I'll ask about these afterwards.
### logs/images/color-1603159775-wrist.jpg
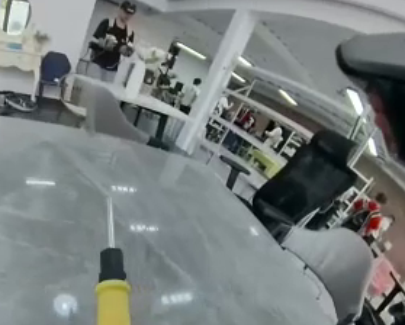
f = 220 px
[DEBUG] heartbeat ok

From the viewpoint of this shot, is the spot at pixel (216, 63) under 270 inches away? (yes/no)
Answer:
yes
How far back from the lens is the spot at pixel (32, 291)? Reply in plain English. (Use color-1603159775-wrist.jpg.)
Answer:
The image puts the spot at pixel (32, 291) at a depth of 4.7 inches.
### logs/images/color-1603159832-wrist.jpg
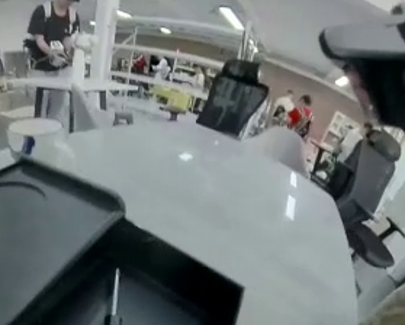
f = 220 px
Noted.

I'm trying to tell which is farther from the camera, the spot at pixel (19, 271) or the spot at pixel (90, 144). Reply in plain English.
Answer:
Of the spot at pixel (19, 271) and the spot at pixel (90, 144), the one with the larger depth is the spot at pixel (90, 144).
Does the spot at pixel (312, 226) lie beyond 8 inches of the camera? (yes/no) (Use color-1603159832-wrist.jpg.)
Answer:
yes
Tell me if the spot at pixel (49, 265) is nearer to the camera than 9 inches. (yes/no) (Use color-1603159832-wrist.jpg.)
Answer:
yes
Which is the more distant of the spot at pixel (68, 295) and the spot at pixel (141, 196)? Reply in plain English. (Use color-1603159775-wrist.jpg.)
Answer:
From the camera's viewpoint, the farther of the spot at pixel (68, 295) and the spot at pixel (141, 196) is the spot at pixel (141, 196).
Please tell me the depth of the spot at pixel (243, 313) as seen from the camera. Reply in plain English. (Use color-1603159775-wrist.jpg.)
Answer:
The spot at pixel (243, 313) sits 9.5 inches from the camera.
